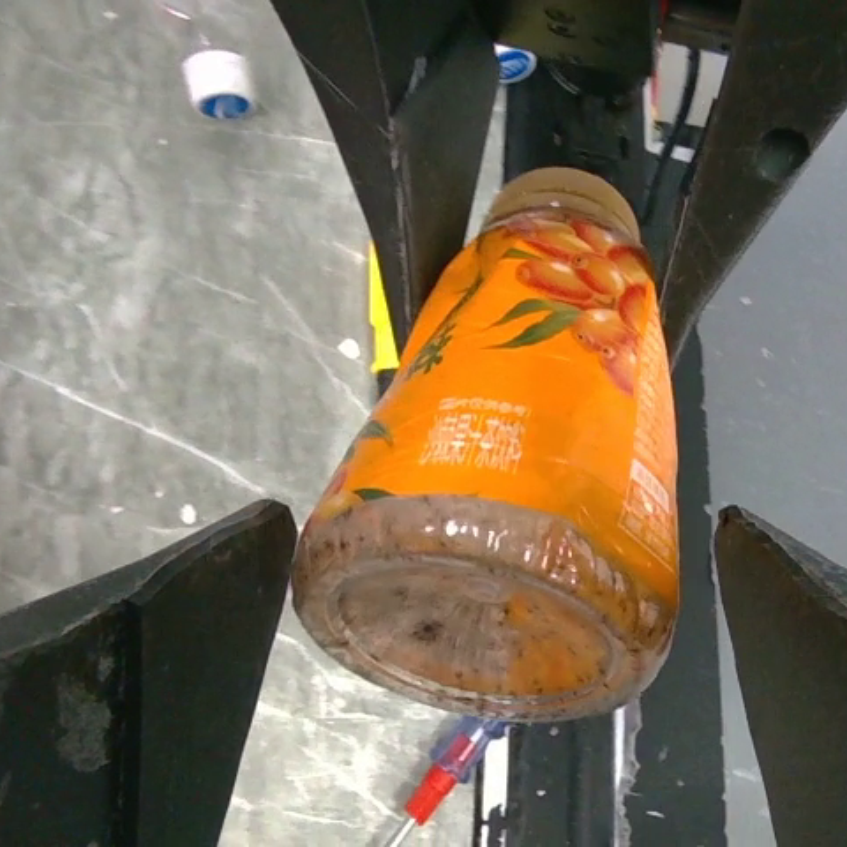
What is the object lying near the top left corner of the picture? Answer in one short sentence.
It is a small white cylinder with a blue end.

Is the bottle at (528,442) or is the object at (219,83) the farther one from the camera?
the object at (219,83)

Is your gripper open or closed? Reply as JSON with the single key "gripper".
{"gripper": "open"}

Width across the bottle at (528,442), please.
50mm

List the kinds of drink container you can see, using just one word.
Bottle

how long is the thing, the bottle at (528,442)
86mm

